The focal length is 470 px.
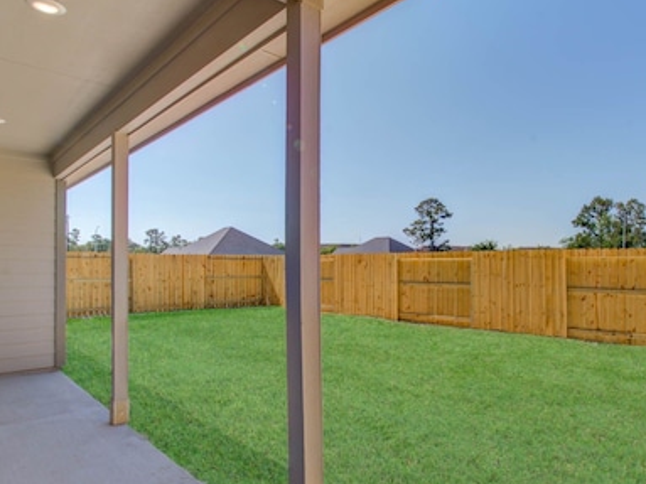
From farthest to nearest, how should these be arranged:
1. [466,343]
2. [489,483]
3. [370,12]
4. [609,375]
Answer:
[466,343], [609,375], [489,483], [370,12]

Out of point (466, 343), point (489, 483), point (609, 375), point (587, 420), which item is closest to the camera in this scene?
point (489, 483)

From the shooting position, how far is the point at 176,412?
3996 millimetres

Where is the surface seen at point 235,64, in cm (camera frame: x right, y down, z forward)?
(-42, -86, 243)

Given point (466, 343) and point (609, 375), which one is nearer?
point (609, 375)

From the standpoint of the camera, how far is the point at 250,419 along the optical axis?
377 centimetres

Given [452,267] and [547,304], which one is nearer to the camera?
[547,304]

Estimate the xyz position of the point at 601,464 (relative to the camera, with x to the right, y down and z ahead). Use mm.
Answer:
(1714, 1372, 2676)

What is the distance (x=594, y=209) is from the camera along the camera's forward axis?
3198 centimetres

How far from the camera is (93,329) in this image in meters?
9.23

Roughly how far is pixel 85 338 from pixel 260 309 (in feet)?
15.1

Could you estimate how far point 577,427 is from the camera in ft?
10.9

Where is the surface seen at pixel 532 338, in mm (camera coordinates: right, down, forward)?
(3401, 1567, 7262)

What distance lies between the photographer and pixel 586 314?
7.14 m

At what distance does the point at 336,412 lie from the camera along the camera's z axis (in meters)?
3.89

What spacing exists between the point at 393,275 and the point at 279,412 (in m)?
6.42

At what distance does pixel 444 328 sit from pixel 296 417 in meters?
7.26

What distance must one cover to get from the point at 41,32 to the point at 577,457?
3967 millimetres

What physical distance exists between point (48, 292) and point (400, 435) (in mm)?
4630

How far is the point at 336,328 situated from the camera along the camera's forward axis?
878cm

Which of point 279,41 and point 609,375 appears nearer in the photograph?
point 279,41

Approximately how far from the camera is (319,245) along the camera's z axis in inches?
72.4

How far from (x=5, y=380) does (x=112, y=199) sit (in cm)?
296
